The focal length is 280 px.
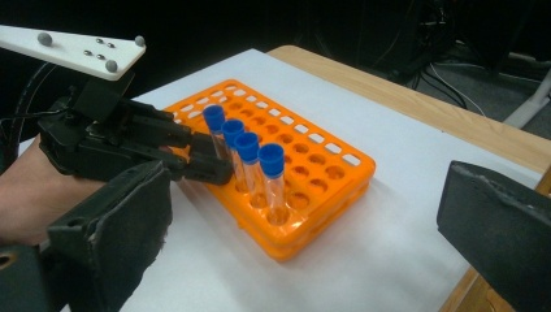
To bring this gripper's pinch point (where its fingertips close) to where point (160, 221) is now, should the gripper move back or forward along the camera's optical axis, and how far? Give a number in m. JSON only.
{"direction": "back", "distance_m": 0.032}

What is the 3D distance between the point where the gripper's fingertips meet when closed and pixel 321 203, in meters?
0.12

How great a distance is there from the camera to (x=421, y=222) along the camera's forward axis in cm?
26.2

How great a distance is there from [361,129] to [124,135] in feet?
0.90

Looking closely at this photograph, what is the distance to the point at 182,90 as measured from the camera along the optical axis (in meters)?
0.48

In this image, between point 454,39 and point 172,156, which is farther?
point 454,39

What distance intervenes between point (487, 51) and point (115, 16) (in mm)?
1676

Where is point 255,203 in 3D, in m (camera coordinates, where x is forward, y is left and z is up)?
(0.234, 0.016, -0.040)

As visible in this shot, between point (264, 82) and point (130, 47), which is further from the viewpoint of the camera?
point (264, 82)

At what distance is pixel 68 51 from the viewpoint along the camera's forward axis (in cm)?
17.7

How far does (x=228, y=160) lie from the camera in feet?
0.80

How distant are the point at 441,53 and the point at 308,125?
6.173 ft

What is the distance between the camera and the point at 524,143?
0.35 m

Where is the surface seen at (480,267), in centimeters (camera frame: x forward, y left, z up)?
(7.4, -5.4, -2.9)

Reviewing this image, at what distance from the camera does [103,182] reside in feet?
0.68

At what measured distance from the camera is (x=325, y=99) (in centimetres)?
42.7

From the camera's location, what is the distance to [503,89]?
1491 mm

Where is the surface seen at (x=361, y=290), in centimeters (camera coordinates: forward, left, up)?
(22.3, -6.9, -10.7)

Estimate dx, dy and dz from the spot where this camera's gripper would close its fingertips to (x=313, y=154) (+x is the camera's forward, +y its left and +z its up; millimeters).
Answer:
(160, -29, 8)

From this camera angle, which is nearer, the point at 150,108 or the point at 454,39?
the point at 150,108

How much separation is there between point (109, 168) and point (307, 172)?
6.24 inches

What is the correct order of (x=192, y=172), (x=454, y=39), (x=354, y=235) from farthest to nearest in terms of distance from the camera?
(x=454, y=39), (x=354, y=235), (x=192, y=172)

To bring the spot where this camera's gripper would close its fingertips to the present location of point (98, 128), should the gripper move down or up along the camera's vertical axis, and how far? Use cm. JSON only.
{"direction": "up", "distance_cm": 2.6}

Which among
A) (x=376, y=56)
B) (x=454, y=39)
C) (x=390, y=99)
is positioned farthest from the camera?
(x=454, y=39)

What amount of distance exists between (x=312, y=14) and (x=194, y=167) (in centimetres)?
147.4

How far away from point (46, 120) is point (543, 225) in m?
0.25

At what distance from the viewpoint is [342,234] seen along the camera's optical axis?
0.26 metres
